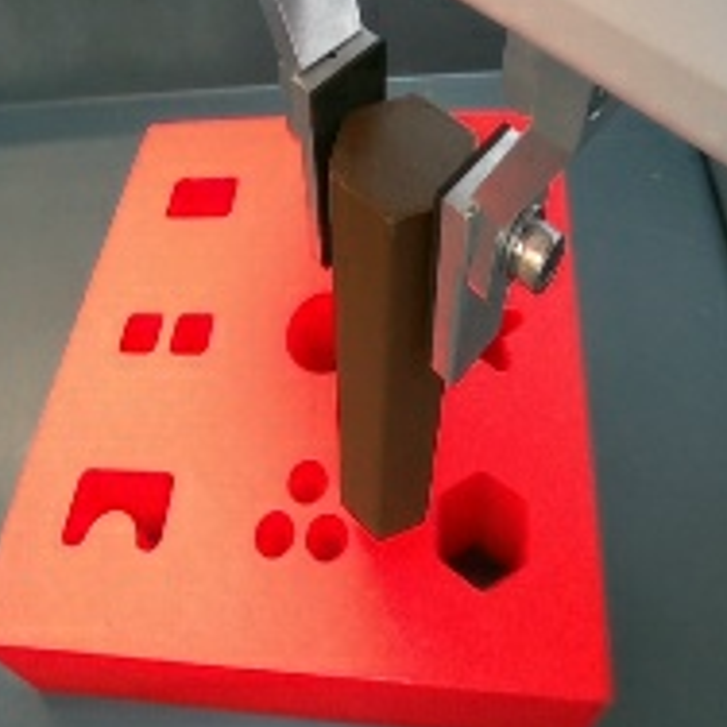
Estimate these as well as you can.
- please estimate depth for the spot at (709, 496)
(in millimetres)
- About 268 mm
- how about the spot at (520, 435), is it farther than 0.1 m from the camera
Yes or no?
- Yes
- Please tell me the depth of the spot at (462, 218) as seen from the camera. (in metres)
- About 0.111 m
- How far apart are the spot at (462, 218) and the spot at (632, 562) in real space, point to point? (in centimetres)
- About 19.6 cm
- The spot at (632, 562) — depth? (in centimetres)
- About 25.7 cm
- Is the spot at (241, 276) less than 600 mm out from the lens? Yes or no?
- Yes
